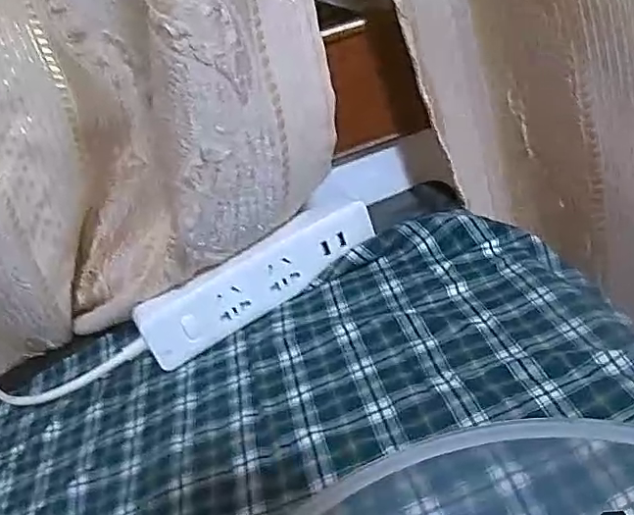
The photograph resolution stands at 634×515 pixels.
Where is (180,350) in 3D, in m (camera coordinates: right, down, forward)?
(-0.097, 0.063, 0.416)

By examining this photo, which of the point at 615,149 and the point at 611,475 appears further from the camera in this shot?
the point at 615,149

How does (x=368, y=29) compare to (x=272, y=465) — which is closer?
(x=272, y=465)

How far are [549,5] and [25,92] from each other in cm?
38.5

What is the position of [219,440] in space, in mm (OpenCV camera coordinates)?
(-57, 101, 328)

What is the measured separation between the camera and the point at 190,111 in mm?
350

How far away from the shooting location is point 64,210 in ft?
1.451

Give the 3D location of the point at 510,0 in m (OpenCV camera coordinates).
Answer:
(0.141, -0.208, 0.431)

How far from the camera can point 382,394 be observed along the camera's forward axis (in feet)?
1.026

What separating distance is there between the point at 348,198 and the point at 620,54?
0.227m

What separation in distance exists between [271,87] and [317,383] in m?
0.184

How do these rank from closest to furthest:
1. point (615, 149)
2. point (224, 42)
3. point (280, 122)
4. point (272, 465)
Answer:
point (272, 465) < point (224, 42) < point (280, 122) < point (615, 149)

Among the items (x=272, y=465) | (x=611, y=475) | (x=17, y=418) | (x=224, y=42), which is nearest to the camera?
(x=611, y=475)

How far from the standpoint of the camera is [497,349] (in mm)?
311

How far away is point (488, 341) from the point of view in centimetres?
32.0

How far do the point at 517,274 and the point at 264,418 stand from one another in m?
0.181

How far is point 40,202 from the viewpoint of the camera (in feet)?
1.401

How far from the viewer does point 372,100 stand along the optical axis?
0.517m

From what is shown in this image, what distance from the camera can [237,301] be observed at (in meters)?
0.427

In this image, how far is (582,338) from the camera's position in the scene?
293 millimetres

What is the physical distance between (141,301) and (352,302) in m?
0.152

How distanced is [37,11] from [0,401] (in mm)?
329

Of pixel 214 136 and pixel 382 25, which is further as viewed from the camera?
pixel 382 25
